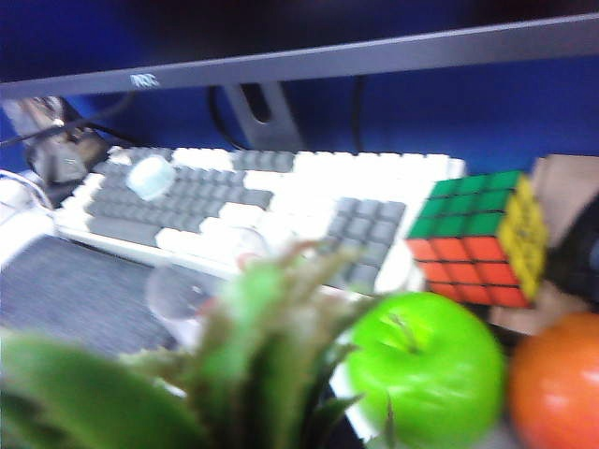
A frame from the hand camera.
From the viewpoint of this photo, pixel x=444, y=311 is 8.7 inches away.
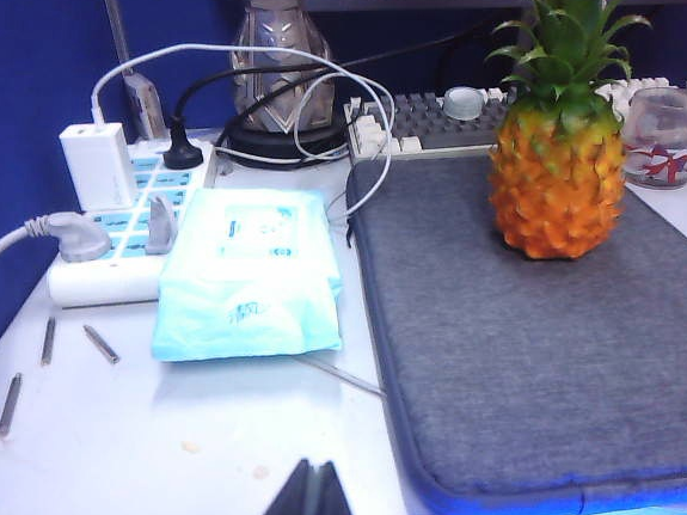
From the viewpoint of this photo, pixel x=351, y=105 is 27.1 inches away.
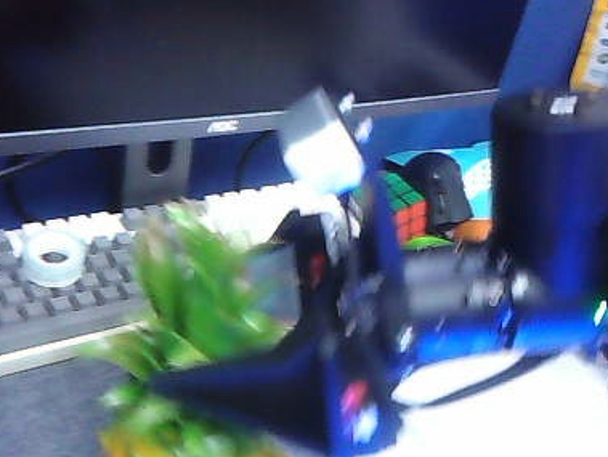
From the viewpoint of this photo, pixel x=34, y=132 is 18.8 inches away.
